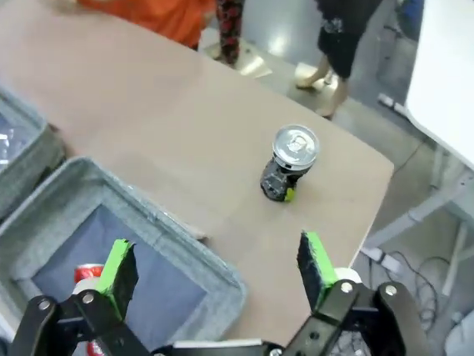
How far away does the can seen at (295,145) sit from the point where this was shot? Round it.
approx. 13 in

